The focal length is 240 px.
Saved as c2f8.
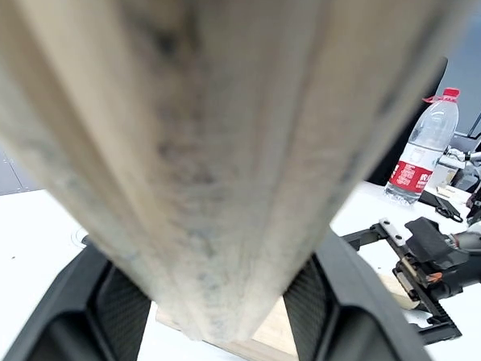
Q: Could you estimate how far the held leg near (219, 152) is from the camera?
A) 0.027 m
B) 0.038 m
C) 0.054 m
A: B)
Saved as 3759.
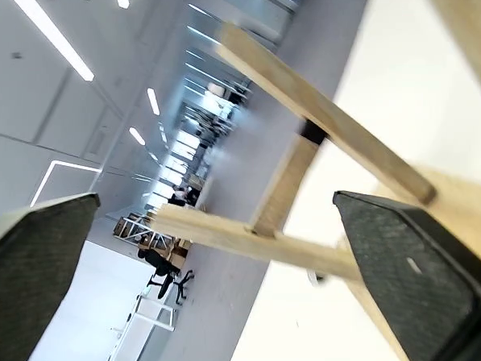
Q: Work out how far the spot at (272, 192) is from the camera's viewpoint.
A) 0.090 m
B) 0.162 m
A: B)
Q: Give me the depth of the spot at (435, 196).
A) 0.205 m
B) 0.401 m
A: A)
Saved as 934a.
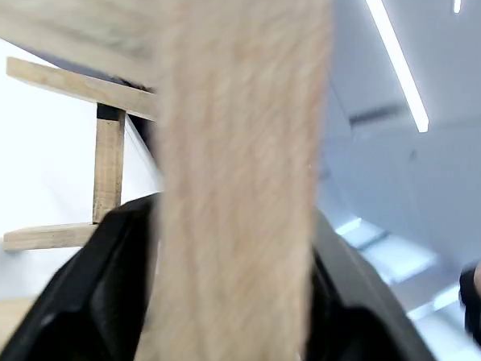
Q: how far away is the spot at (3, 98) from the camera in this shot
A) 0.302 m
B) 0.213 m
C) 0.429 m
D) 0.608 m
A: A)
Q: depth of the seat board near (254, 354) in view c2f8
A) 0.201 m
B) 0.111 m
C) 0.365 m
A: A)
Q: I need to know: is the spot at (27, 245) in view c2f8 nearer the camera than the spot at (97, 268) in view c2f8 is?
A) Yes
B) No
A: B)
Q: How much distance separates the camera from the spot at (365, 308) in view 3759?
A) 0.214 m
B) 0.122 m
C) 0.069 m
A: A)
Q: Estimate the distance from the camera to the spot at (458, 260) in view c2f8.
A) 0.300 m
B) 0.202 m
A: B)
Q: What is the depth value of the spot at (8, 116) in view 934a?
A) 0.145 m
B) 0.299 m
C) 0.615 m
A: B)
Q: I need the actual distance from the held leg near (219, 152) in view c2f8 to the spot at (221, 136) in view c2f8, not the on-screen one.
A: 0.003 m
